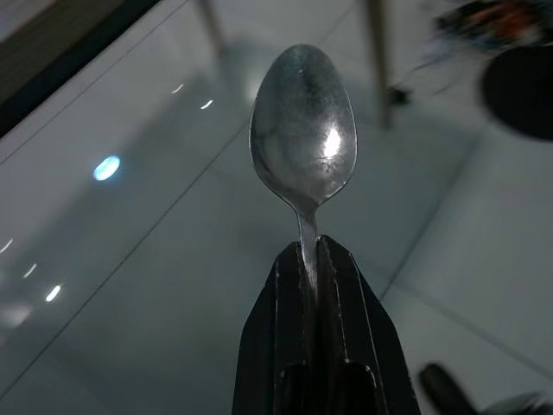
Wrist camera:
Distance from camera to the metal spoon @ (303,130): does it exceed 30cm? Return JSON.
Answer: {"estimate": false}
Is it the spot at (146,337) or the spot at (492,102) that's closer to the camera? Return JSON.
Answer: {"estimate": "spot at (146,337)"}
what is distance of the spot at (537,227) to the camera
Give it in centimeters. Return JSON.
Answer: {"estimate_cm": 79.0}
From the viewpoint of this shot, is the spot at (504,248) under 200cm away? Return JSON.
Answer: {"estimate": true}
If I'm looking through this camera, how far away is the spot at (445,195)? Give it in centimeters. Return JSON.
Answer: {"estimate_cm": 82.8}
How far does the camera sit from the spot at (185,377)? Give it in centimeters. Return JSON.
Answer: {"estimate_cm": 74.1}
